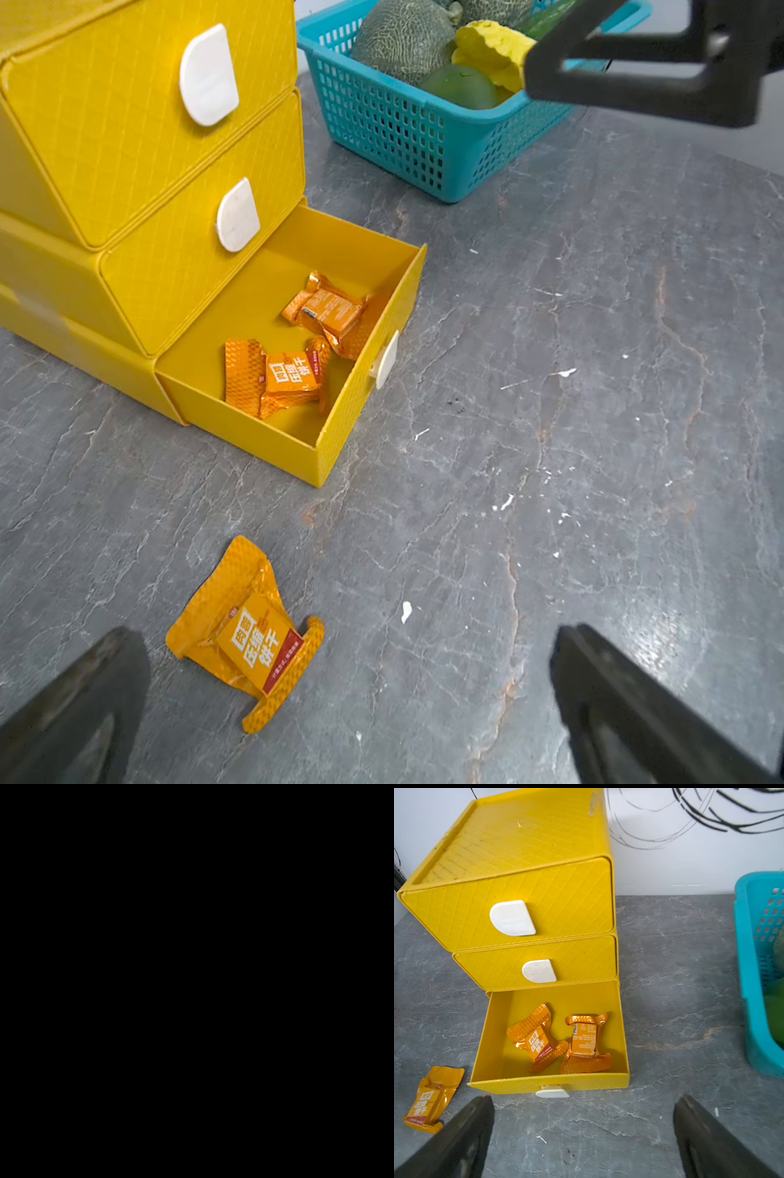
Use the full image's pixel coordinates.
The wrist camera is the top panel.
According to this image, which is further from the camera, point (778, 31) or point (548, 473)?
point (548, 473)

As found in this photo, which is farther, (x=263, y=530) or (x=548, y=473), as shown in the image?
(x=548, y=473)

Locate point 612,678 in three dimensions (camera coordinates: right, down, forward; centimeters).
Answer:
(3.8, 4.7, 8.0)

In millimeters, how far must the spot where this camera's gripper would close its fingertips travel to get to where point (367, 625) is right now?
182

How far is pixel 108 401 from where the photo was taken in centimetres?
32.0

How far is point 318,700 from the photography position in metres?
0.235

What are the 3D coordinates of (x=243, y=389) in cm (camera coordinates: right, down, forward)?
(-11.4, -0.2, 32.2)

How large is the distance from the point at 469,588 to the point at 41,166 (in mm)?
292

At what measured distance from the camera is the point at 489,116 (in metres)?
0.375

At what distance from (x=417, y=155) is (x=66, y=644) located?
0.476m

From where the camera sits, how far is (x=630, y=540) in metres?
0.305

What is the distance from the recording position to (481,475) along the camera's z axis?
0.320 m

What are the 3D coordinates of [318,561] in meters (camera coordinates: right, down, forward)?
(-0.048, 0.102, 0.275)

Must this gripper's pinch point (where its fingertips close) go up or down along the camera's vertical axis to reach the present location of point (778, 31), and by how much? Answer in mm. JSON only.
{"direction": "up", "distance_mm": 153}

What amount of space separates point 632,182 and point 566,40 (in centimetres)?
42.4

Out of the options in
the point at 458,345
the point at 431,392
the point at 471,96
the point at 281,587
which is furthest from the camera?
the point at 471,96

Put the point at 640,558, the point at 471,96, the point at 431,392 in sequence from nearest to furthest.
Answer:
the point at 640,558 < the point at 431,392 < the point at 471,96

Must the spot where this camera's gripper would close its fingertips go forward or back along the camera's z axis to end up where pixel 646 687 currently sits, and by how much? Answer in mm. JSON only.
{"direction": "back", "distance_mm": 18}

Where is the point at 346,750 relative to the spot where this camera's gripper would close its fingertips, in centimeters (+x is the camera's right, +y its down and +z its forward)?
(-1.5, 12.4, 13.1)

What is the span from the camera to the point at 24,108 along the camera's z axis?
14.1 cm

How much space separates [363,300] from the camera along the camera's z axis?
0.377 metres

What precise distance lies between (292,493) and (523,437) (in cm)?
17.5

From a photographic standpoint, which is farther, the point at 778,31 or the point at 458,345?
the point at 458,345

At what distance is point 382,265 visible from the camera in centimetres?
37.5

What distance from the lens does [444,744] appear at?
0.232 meters

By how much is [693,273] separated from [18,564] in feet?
1.965

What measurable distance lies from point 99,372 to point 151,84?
20.0 centimetres
